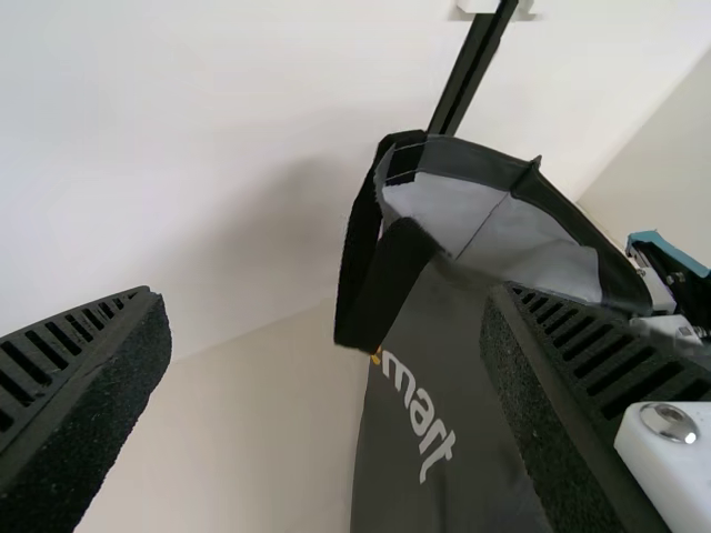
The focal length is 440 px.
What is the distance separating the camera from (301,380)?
47.8 centimetres

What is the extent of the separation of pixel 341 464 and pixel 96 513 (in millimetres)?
217

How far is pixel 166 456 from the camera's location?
0.40 m

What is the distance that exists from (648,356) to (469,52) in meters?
0.32

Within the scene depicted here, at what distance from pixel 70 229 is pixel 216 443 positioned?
0.25 metres

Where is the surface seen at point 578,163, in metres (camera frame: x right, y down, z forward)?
(0.344, -0.148, 0.664)

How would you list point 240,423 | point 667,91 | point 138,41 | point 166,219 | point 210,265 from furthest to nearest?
point 667,91 > point 240,423 > point 210,265 > point 166,219 > point 138,41

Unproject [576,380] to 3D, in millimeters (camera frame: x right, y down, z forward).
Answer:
(40, 22, 79)

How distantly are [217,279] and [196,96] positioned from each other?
0.18 m

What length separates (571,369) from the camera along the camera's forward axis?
0.267 ft

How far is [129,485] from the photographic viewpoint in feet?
1.24

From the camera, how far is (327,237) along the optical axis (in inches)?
17.03

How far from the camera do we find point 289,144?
310mm

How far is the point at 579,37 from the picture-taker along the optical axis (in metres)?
0.41

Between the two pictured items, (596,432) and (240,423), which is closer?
(596,432)

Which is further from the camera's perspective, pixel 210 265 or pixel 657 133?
pixel 657 133

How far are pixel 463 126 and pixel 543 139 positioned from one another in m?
0.18

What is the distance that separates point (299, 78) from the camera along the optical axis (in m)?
0.27

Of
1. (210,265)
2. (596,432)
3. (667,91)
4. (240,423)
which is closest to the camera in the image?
(596,432)

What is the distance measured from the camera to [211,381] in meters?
0.45

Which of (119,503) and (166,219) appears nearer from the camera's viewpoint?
(166,219)

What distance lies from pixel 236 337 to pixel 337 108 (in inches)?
11.50

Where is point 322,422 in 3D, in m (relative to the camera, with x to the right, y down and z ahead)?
(-0.035, 0.172, 0.456)
